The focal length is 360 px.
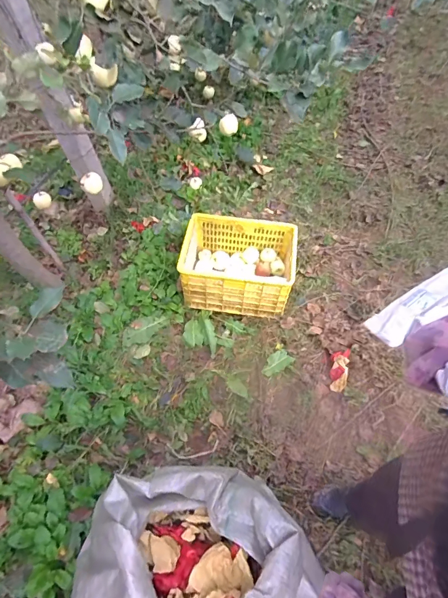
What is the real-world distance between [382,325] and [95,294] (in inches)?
51.40

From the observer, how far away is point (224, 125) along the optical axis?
5.854ft

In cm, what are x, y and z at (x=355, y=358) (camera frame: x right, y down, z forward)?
(53.9, 24.4, 148.8)

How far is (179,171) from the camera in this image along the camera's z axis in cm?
214.2

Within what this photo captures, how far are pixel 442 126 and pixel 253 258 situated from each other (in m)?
1.50

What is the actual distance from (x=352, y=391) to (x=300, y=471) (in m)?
0.36

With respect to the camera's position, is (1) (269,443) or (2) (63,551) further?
(1) (269,443)

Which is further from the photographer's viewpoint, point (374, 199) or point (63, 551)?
point (374, 199)

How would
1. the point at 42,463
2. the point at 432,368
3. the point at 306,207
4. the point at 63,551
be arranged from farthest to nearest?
the point at 306,207 > the point at 42,463 > the point at 63,551 > the point at 432,368

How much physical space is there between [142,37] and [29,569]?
1.58 metres

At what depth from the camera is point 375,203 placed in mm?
1957

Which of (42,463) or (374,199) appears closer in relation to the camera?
(42,463)

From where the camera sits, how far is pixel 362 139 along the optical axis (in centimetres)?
226.5

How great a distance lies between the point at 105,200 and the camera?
206.8 cm

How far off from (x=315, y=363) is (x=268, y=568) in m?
0.81

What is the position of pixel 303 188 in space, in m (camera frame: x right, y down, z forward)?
(0.460, -0.643, 2.110)

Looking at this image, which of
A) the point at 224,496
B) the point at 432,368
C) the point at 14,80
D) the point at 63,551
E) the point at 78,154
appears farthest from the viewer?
the point at 78,154

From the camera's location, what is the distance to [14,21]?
136.0 cm

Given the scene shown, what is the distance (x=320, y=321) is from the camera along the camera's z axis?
1606 millimetres

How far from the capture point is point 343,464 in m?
1.29

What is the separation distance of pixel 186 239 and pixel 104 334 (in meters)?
0.54

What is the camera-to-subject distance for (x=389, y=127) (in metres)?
2.26

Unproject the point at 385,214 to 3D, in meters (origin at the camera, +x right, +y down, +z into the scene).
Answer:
(0.843, -0.440, 1.900)
